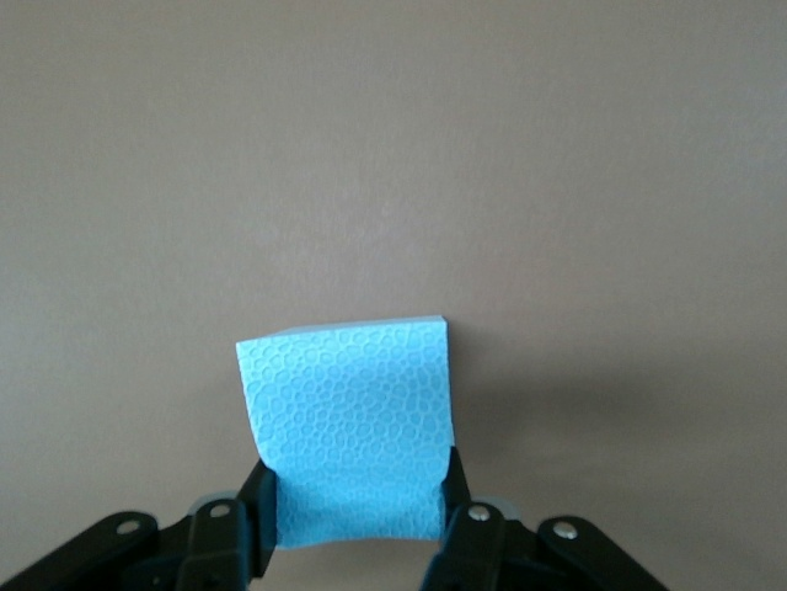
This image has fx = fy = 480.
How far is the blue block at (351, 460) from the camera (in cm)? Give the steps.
Actual size ≈ 6.1 cm
Edge pixels: (340, 325), (358, 539)
Apparent size = √((358 - 340)² + (539 - 325)²) = 215 px
Depth = focal length × actual size / apparent size = 480 × 6.1 / 215 = 13.6 cm
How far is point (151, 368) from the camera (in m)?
0.20
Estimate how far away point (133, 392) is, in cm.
20.6
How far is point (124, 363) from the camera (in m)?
0.21
